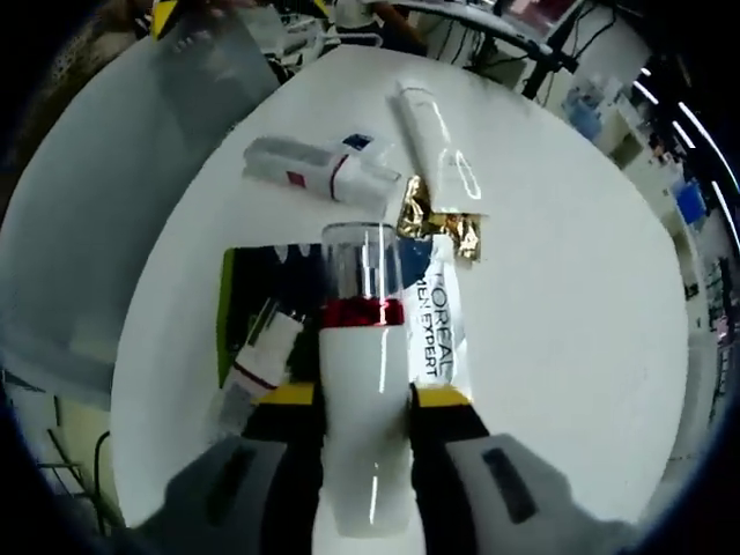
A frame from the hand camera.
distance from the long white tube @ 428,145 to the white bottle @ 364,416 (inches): 7.9
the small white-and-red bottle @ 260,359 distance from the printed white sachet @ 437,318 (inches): 4.1
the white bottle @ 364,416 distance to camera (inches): 3.3
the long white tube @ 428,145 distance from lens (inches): 7.1
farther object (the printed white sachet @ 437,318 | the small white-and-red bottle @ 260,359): printed white sachet
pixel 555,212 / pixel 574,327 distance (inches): 4.8
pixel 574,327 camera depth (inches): 6.0
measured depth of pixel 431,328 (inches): 5.6
